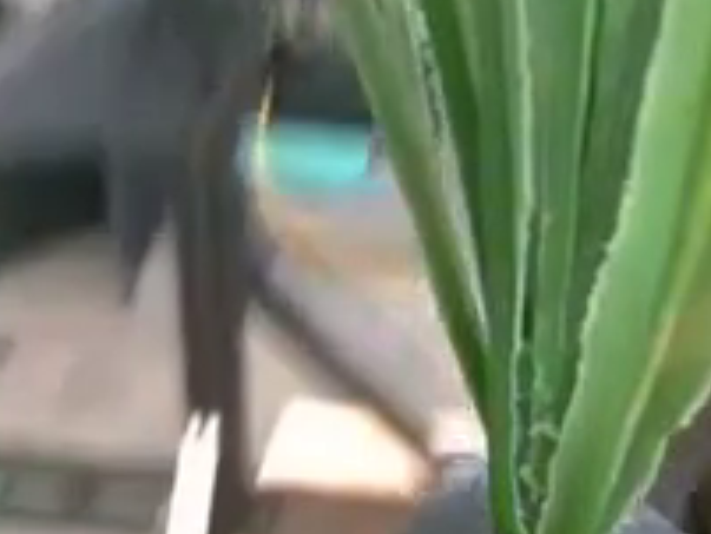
- Which has the larger depth value, the surface at x=695, y=93 or the surface at x=274, y=518?
- The surface at x=274, y=518.
- Work out whether the surface at x=673, y=256 or the surface at x=129, y=316 is the more distant one.
- The surface at x=129, y=316.
- Is the surface at x=217, y=305 farther from the camera than the surface at x=528, y=15, or is it the other way around?
- The surface at x=217, y=305.
- Depth estimate for the surface at x=458, y=118, please.
- 8.7 cm.
- Kindly provide the distance between the surface at x=528, y=15 and the surface at x=695, y=93.
- 1.3 cm.
